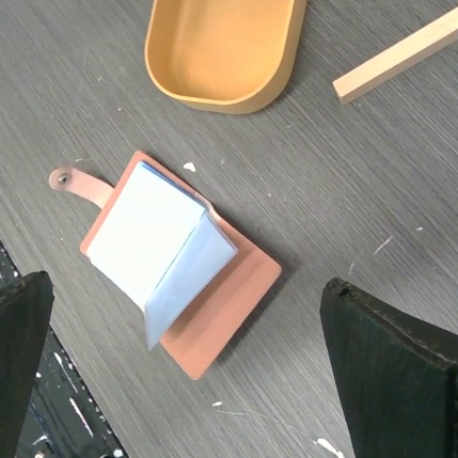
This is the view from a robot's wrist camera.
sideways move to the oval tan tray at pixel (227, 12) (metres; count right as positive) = 0.031
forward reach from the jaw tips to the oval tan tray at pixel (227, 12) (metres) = 0.272
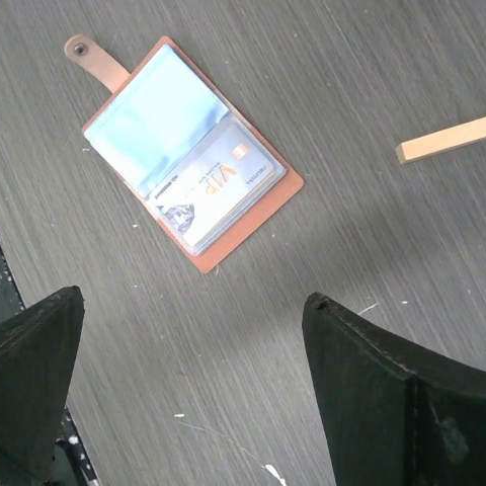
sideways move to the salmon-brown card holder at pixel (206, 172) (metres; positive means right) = 0.009
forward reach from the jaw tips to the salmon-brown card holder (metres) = 0.172
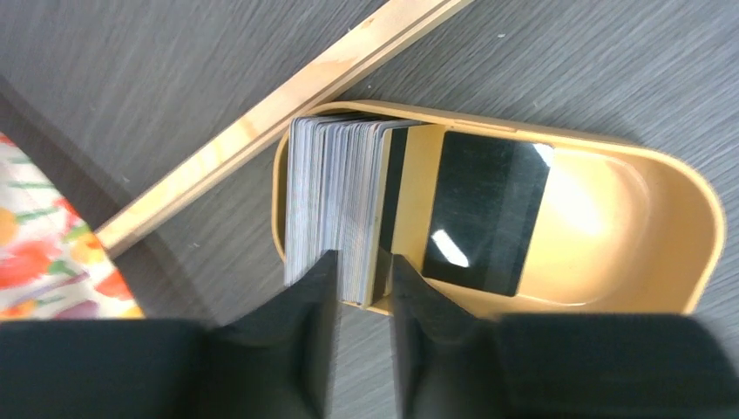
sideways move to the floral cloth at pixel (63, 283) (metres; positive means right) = -0.183
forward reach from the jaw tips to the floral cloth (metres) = 0.029
